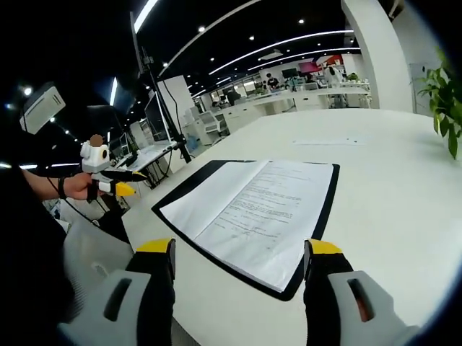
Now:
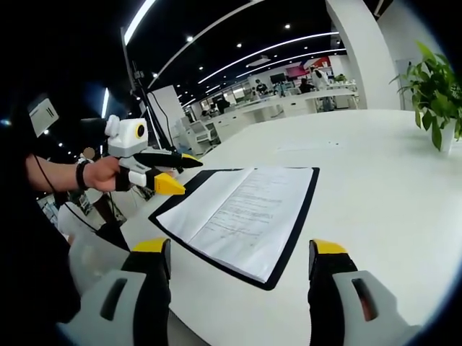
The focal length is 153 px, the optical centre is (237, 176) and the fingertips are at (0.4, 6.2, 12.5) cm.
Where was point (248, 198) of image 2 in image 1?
[263, 193]
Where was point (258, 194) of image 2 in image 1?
[275, 190]
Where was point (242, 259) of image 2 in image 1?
[258, 264]
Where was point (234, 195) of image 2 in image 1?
[248, 189]
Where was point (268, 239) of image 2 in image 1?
[288, 242]
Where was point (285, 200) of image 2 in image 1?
[305, 198]
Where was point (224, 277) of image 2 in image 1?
[235, 282]
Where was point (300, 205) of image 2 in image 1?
[322, 204]
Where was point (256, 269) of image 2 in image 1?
[274, 278]
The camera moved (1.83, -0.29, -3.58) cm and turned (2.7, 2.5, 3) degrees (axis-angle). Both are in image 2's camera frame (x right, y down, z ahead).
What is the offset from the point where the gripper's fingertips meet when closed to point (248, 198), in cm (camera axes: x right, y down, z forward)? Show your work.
Match in image 1: (263, 193)
Lens distortion: small
Without the rotation = (263, 193) rotated by (-2.7, -2.5, -3) degrees = (257, 199)
Shift in x = 257 − 248 = 9 px, too small to triangulate
Estimated depth ≈ 35.7 cm
Right of the camera ≈ 2.7 cm
Down from the camera ≈ 5.3 cm
Offset = (right, down, depth) − fingertips = (2.7, 5.3, 35.7) − (0.4, 6.2, 12.5) = (2.3, -0.9, 23.2) cm
Between the fingers? no
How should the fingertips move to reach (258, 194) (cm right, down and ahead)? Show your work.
Match in image 1: (275, 190)
Lens distortion: small
Without the rotation = (275, 190) rotated by (-2.7, -2.5, -3) degrees = (269, 195)
Shift in x = 269 − 258 = 11 px
Pixels from centre = 269 − 237 = 32 px
Depth = (focal length × move right − pixels from centre × move ahead) / shift = (153 × 1.83 − 32 × (-3.58)) / 11 = (279.99 − (-114.56)) / 11 = 394.55 / 11 = 35.9 cm
Right of the camera ≈ 5.2 cm
Down from the camera ≈ 4.5 cm
Offset = (right, down, depth) − fingertips = (5.2, 4.5, 35.9) − (0.4, 6.2, 12.5) = (4.8, -1.7, 23.4) cm
Between the fingers? no
